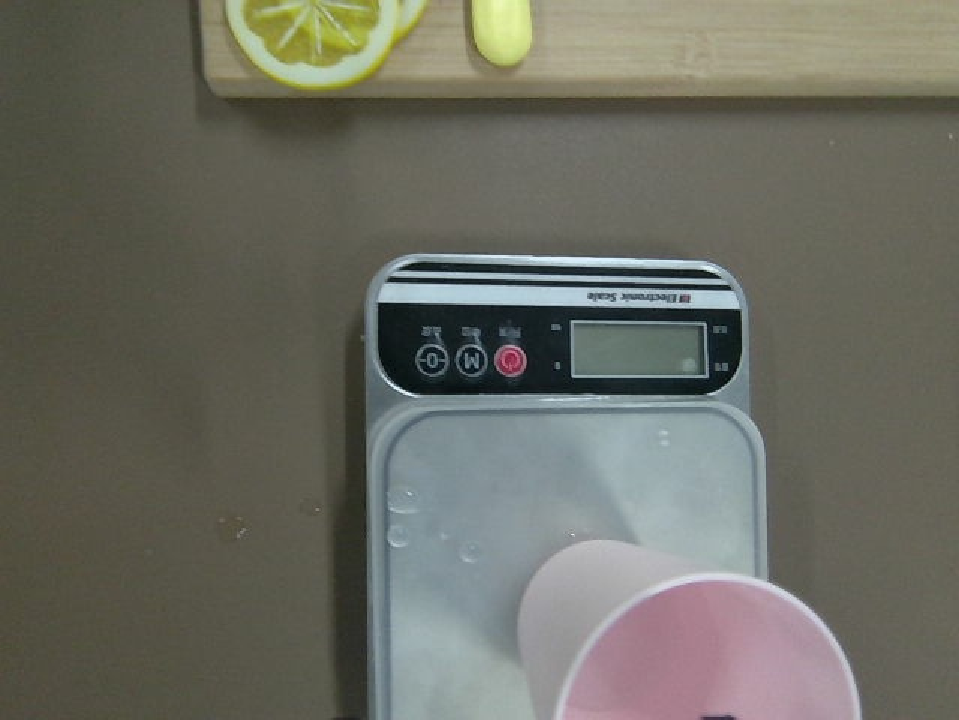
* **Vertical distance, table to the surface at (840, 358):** 0.0 inches
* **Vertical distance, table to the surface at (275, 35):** 1.0 inches
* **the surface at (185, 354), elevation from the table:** 0.0 inches
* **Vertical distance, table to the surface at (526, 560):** 1.5 inches
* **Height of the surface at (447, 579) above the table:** 1.5 inches
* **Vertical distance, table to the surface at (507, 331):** 0.9 inches
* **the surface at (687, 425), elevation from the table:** 1.5 inches
